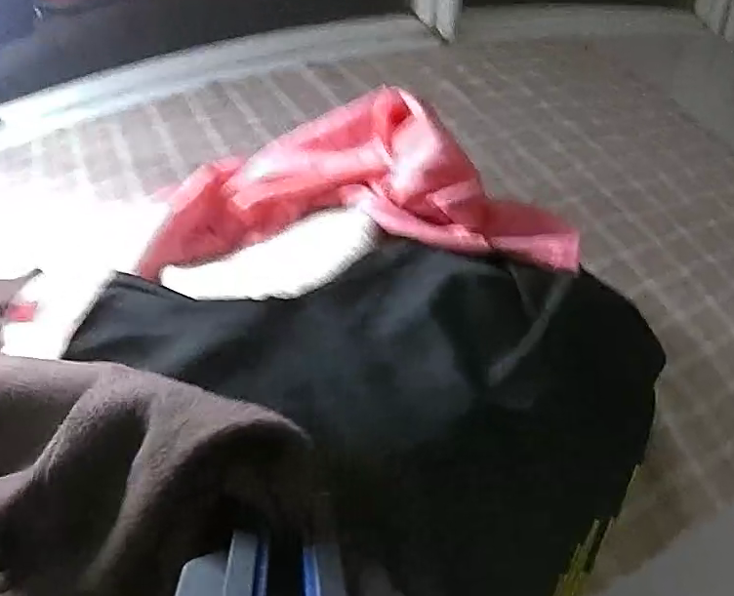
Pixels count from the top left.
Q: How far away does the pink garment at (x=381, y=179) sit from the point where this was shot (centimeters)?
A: roughly 35 cm
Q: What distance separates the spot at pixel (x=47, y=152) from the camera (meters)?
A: roughly 0.58 m
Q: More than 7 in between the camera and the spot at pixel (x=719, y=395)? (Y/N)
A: Y
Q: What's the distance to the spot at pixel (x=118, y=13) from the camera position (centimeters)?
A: roughly 62 cm
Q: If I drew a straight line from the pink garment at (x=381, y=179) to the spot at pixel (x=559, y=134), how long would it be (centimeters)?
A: roughly 36 cm
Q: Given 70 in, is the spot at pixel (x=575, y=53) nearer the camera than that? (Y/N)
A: Y
